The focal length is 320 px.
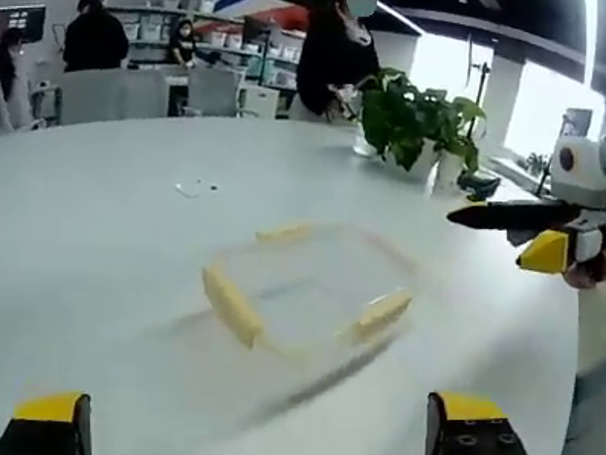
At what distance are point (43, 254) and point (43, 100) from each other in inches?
108.49

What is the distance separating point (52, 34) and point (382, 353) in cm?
560.1

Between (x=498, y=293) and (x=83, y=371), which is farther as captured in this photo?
(x=498, y=293)

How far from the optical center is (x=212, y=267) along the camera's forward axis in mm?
210

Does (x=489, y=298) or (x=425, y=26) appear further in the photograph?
(x=425, y=26)

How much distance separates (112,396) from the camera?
0.551 ft

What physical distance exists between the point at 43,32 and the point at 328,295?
3.363 meters

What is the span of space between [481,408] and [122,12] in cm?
586.0

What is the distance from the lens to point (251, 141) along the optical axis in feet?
2.744

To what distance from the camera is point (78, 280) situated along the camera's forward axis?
0.252m

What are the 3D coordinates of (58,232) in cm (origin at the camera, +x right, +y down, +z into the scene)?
(-29.1, 0.2, 30.6)

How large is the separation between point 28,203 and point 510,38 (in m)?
6.334

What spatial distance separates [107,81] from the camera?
105.8 cm

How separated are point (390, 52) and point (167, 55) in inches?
164.44

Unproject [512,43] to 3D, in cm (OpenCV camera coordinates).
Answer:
(367.7, -318.2, 400.6)

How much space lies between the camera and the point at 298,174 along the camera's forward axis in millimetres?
656

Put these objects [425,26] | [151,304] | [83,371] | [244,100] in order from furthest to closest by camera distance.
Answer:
1. [425,26]
2. [244,100]
3. [151,304]
4. [83,371]

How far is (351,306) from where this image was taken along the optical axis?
32.0 centimetres

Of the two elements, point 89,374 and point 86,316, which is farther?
point 86,316

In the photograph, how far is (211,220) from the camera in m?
0.411

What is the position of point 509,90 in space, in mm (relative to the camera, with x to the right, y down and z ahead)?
(3562, -2349, 4324)

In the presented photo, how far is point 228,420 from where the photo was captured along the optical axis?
0.181m

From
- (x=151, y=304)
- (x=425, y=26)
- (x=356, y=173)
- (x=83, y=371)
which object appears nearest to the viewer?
(x=83, y=371)
